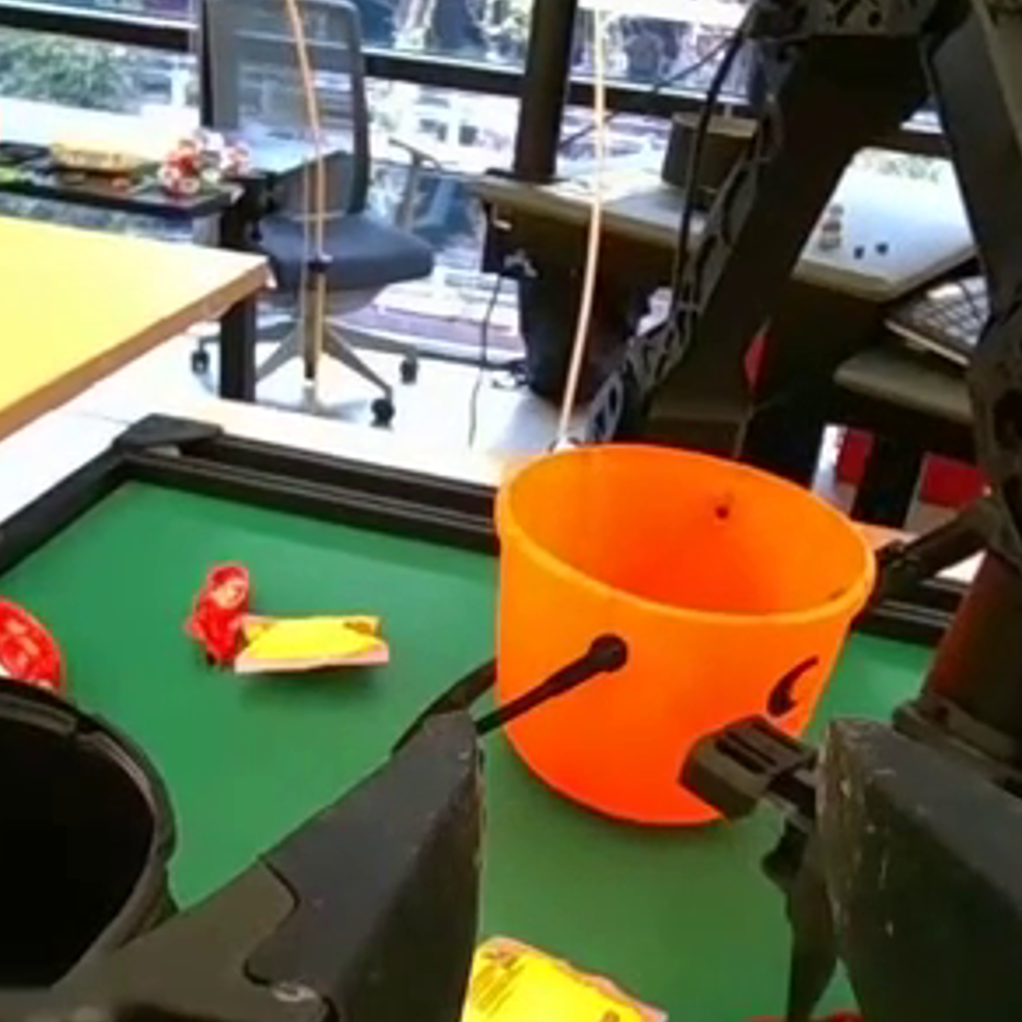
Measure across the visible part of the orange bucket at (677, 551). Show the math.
Physical size ≈ 15.2 cm
Opposite edges: (498, 635), (845, 635)
Size in pixels = 845 - 498 = 347 px
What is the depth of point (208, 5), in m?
2.94
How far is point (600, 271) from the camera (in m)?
1.14
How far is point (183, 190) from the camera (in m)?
1.92
